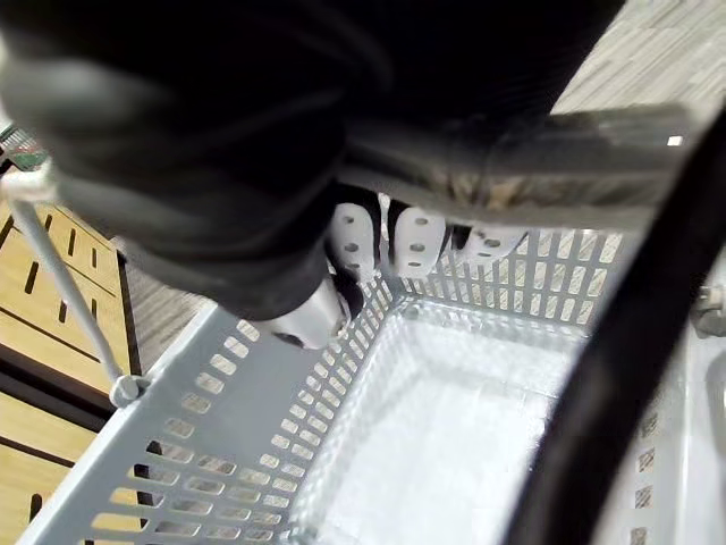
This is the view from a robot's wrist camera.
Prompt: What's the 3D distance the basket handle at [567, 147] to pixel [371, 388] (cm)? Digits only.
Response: 30.8

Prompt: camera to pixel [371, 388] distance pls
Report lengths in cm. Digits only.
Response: 33.7

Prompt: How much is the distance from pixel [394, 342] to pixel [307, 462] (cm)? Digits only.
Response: 13.8

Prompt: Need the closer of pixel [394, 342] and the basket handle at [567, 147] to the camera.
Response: basket handle at [567, 147]

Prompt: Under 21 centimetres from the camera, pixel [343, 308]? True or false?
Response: True.

